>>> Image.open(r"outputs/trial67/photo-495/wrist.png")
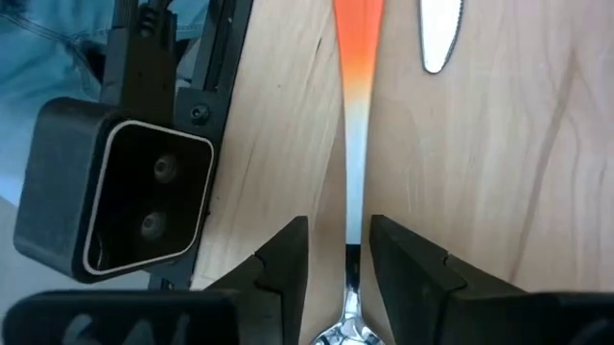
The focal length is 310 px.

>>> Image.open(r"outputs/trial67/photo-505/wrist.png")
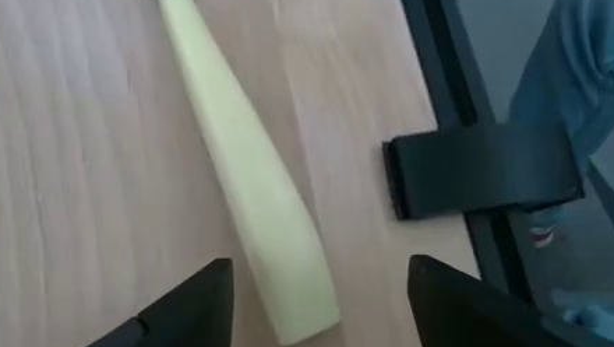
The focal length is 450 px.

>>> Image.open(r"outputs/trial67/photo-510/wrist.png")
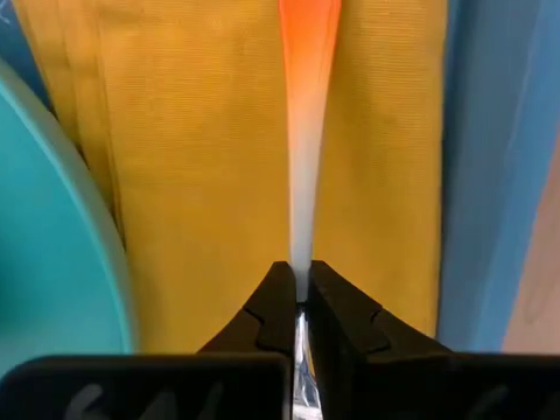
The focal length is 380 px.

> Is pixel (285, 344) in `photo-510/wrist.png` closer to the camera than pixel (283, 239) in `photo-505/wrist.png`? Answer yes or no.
Yes.
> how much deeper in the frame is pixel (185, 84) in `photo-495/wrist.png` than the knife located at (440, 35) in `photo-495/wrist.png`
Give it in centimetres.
2.1
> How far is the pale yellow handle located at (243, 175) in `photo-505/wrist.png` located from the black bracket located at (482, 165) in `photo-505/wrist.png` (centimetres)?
7.1
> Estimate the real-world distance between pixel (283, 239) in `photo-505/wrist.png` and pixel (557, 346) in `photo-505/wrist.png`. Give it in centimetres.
7.3
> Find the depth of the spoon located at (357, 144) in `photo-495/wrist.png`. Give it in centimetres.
10.6
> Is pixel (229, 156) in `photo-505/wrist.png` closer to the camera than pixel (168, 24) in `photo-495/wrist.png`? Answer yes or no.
No.
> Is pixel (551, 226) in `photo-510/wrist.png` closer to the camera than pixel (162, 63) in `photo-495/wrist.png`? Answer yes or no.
No.
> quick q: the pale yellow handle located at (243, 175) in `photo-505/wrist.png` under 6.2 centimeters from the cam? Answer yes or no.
No.
